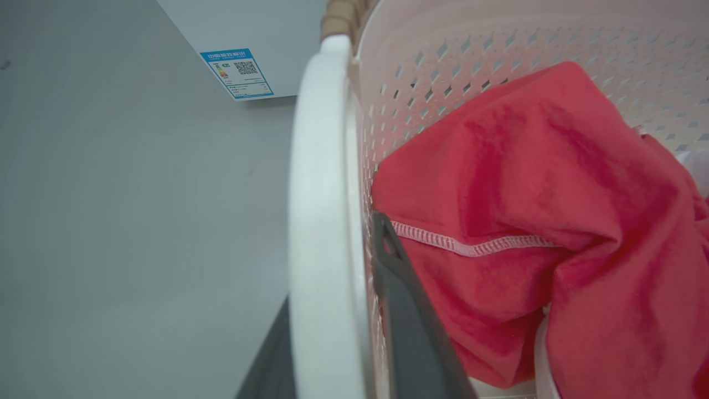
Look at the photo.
The camera is separated from pixel column 93, row 168 by 35cm.
The camera is separated from pixel column 118, row 375 by 35cm.
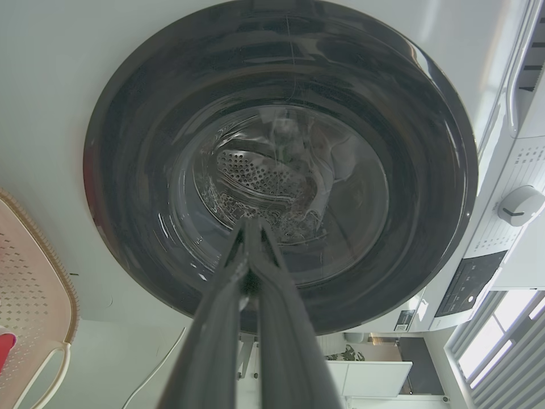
The camera is separated from pixel column 389, row 307 by 43cm.
The camera is separated from pixel column 17, row 275 by 38cm.
